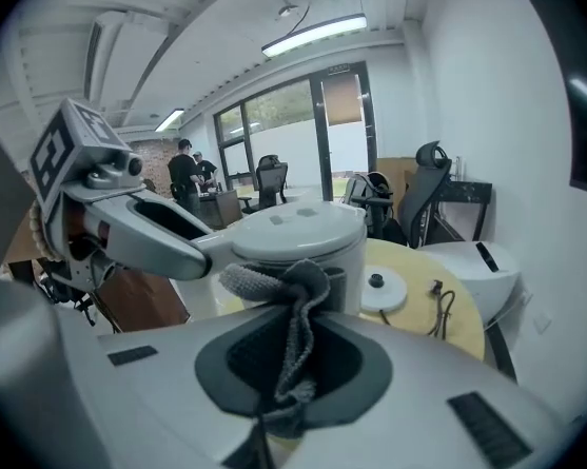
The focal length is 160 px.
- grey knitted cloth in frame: yes
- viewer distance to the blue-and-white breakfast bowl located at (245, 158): blue-and-white breakfast bowl not visible
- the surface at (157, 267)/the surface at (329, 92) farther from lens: the surface at (329, 92)
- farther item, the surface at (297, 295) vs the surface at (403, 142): the surface at (403, 142)
